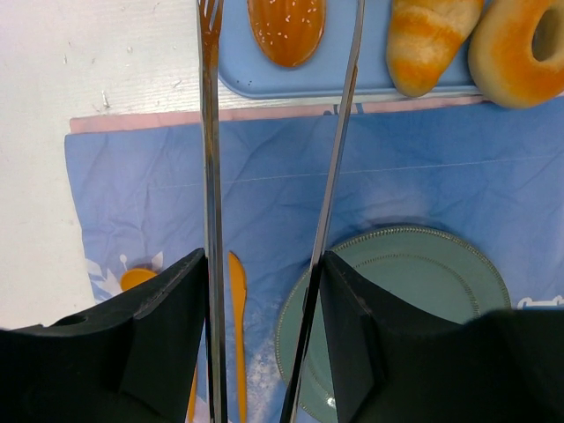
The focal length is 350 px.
how much to nudge the hand left or right for the seeded bun at (285, 26)
Measure in inches.
Seen from the wrist camera, the seeded bun at (285, 26) is offset from the fingertips by 0.4 inches right.
How far must the end effector move forward until its tips are level with the seeded bun at (285, 26)? Measure in inches.
Depth-wise, along the approach, the seeded bun at (285, 26) lies in front of the fingers by 6.3 inches.
